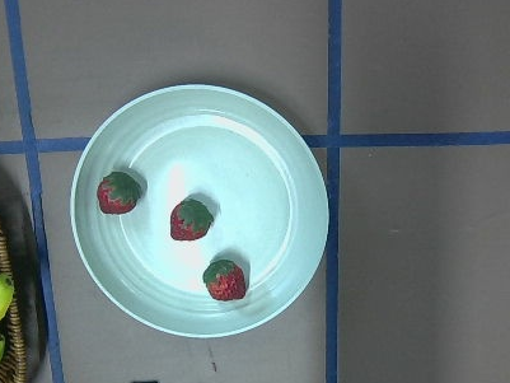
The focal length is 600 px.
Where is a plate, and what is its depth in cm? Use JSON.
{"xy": [261, 148], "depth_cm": 45.4}
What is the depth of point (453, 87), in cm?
45.2
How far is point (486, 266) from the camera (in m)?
0.489
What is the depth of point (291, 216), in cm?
46.7
